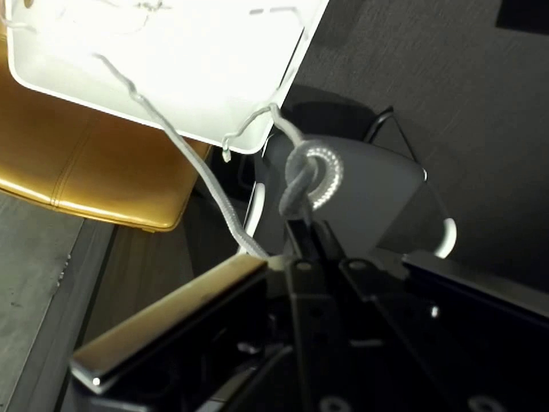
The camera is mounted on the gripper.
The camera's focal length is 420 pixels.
Can you tell me whether the grey chair near column 363, row 189 or point column 301, row 224 is closer to the camera?
A) point column 301, row 224
B) the grey chair near column 363, row 189
-> A
Which of the bin near column 61, row 94 or point column 522, row 151 is the shorter distance from the camera?
A) point column 522, row 151
B) the bin near column 61, row 94
-> B
Can you tell how far point column 31, row 191 is from the camera?
A) 25.7cm
B) 56.4cm
-> B
Looking at this photo, what's the depth of point column 176, row 57?
A) 39.5cm
B) 69.8cm
-> B
